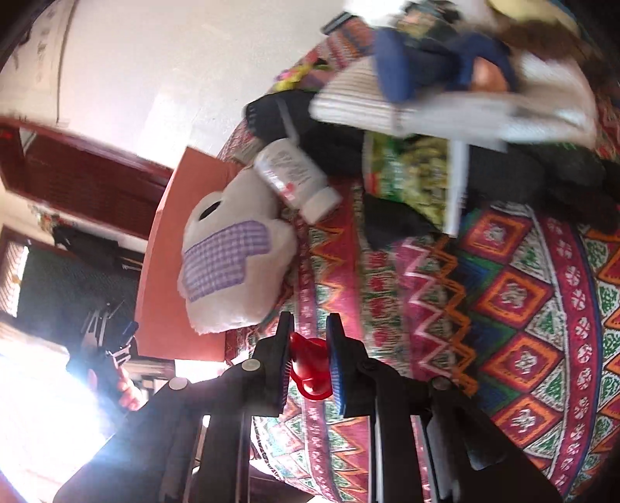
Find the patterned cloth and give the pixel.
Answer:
(523,294)

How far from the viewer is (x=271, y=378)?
0.262ft

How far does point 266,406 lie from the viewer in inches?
2.77

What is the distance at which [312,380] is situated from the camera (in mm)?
110

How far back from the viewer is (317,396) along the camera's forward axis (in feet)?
0.366
